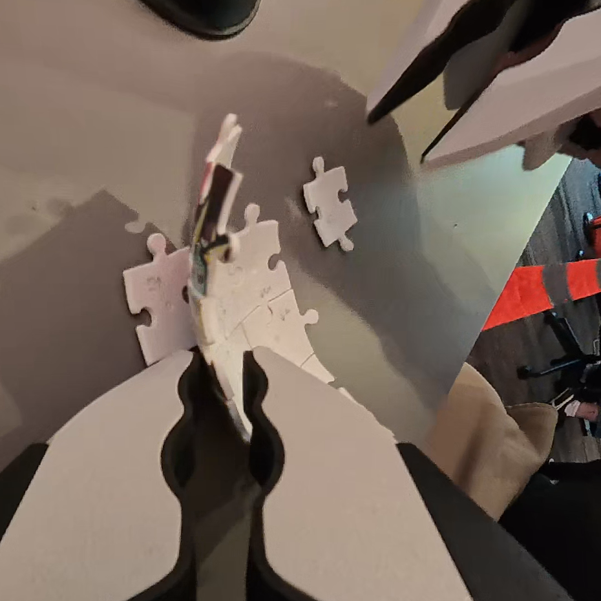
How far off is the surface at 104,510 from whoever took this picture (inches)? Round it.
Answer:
3 in
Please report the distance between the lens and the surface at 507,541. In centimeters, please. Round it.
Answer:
8 cm
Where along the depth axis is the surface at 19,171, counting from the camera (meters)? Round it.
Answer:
0.12 m
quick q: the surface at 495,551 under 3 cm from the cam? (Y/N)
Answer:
N
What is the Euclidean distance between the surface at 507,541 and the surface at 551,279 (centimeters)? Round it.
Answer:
166 cm
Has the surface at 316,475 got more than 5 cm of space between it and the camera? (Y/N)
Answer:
Y
